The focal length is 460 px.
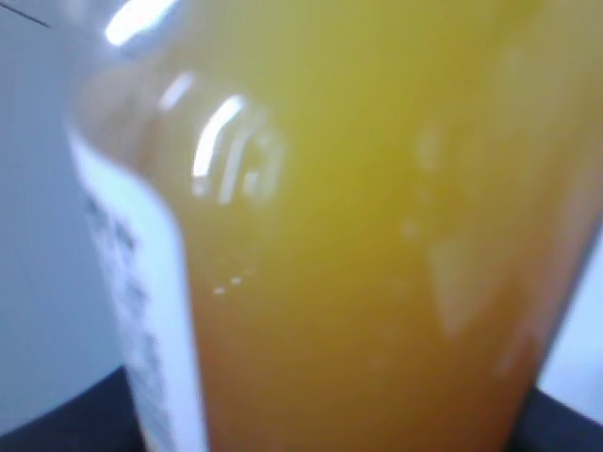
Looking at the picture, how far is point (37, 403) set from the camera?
12.45 inches

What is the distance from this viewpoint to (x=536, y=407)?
73mm

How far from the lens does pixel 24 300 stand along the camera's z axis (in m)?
0.325

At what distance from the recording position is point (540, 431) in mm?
65

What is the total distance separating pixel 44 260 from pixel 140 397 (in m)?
0.300

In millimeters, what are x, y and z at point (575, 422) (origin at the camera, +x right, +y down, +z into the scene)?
(40, 31, 69)

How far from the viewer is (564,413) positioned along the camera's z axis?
71 millimetres

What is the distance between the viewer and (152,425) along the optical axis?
0.240ft

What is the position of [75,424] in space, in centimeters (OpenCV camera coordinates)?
(-3.3, 3.1, 6.7)

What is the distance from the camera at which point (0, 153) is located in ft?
1.067

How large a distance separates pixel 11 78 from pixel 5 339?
0.180 metres

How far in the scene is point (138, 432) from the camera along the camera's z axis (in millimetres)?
68

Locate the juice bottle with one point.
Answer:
[377,245]
